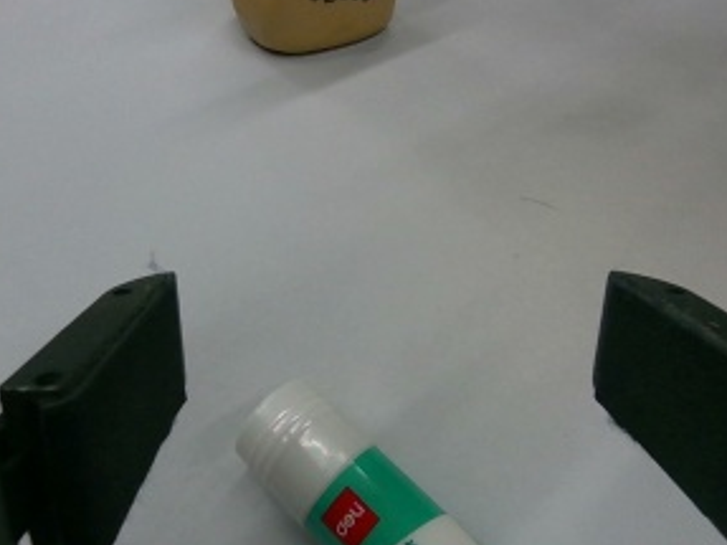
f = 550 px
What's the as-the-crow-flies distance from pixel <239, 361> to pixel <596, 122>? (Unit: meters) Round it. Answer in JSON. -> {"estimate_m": 0.19}
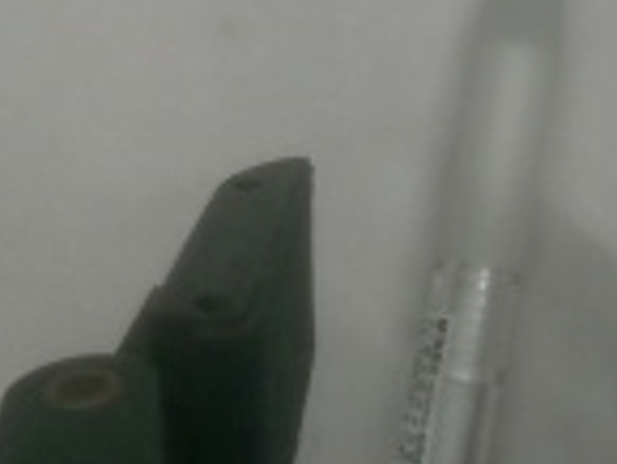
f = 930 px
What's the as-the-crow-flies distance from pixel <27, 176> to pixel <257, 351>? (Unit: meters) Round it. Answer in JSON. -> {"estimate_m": 0.08}
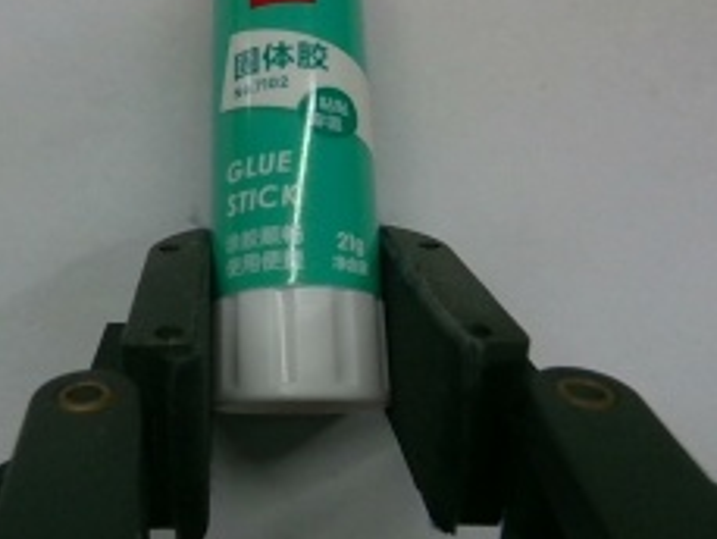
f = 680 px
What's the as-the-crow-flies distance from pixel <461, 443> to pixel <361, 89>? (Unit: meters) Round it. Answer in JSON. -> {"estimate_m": 0.05}
